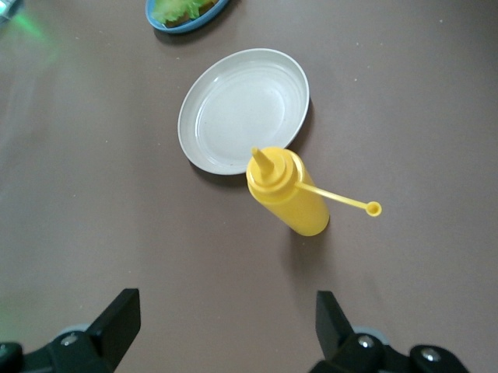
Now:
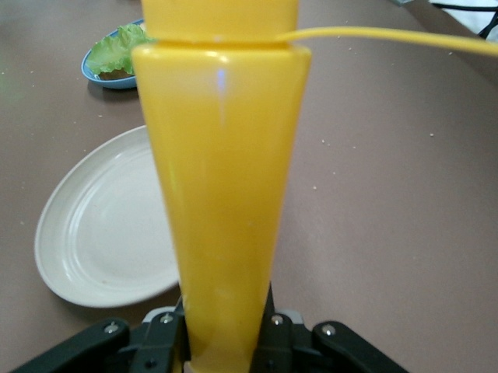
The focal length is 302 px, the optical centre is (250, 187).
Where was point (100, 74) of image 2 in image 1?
[166, 23]
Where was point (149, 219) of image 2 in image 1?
[248, 124]
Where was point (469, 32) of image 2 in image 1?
out of view
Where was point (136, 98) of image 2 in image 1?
[200, 37]
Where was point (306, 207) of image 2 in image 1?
[351, 96]
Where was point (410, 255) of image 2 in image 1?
[421, 112]
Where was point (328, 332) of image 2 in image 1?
on the gripper
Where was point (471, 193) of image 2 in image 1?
[466, 63]
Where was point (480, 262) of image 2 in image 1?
[465, 108]
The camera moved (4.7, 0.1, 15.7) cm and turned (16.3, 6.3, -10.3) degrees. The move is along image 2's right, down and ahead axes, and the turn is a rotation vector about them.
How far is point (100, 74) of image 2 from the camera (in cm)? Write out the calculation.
Match in image 1: (166, 23)
Lens distortion: small
With the camera's turn undone = (166, 23) rotated by (-16.3, -6.3, 10.3) degrees = (162, 105)
Parallax in x = 162 - 100 = 62 px
Pixels from centre = 162 - 250 = -88 px
Depth = (focal length * move right - pixels from centre * move ahead) / parallax = (302 * 4.7 - (-88) * 15.7) / 62 = (1419.4 - (-1381.6)) / 62 = 2801 / 62 = 45.2 cm
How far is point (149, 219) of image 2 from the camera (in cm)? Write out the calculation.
Match in image 1: (248, 124)
Lens distortion: small
With the camera's turn undone = (248, 124) rotated by (-16.3, -6.3, 10.3) degrees = (218, 208)
Parallax in x = 218 - 149 = 69 px
Pixels from centre = 218 - 250 = -32 px
Depth = (focal length * move right - pixels from centre * move ahead) / parallax = (302 * 4.7 - (-32) * 15.7) / 69 = (1419.4 - (-502.4)) / 69 = 1921.8 / 69 = 27.9 cm
